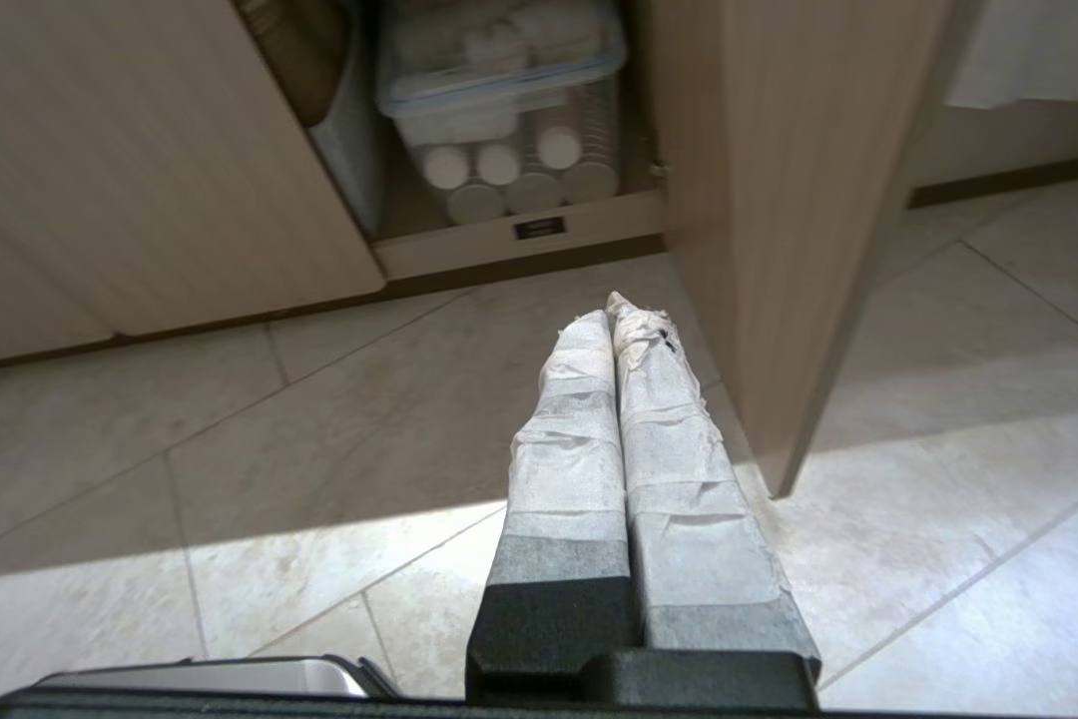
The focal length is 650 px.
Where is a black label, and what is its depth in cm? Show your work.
Position in the image: (550, 226)
Edges: (515, 232), (564, 223)
Apparent span = sqrt((564 - 515)^2 + (232 - 223)^2) = 50 px
Real span ≈ 6.9 cm
Distance from the camera = focal length * real span / apparent span = 650 * 6.9 / 50 = 89.7 cm
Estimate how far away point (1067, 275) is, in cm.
83.7
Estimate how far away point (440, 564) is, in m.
0.740
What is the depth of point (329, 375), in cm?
92.0
